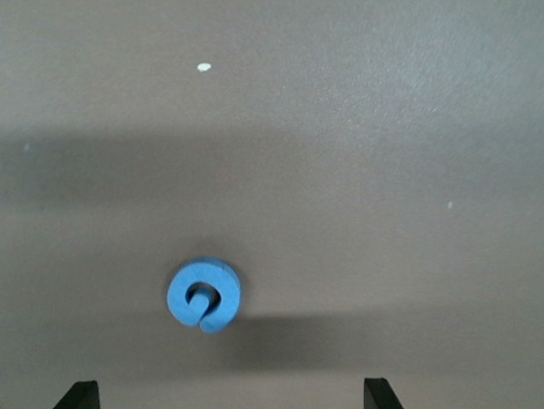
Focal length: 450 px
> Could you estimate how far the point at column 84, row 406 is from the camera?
5.2 in
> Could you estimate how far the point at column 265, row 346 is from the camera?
8.1 in
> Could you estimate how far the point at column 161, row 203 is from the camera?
7.6 in
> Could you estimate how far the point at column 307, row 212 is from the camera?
7.7 in
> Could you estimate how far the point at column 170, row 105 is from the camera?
7.3 in
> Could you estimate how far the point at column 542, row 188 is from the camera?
7.7 in
